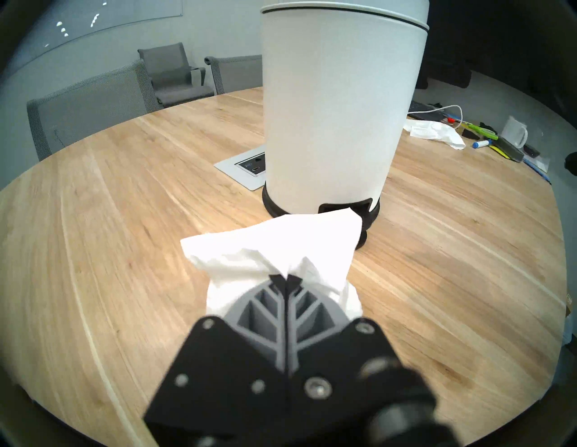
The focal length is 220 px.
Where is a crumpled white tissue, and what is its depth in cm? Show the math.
Position in the image: (275, 250)
Edges: (194, 265), (351, 263)
Apparent size = √((351 − 194)² + (265 − 263)²) = 157 px
Physical size ≈ 8.9 cm
Depth = focal length × physical size ÷ apparent size = 220 × 8.9 ÷ 157 = 12.5 cm
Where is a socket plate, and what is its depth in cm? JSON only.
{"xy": [246, 169], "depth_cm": 40.3}
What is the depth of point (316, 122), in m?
0.200
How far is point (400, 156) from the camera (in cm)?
47.1
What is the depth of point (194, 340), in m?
0.065
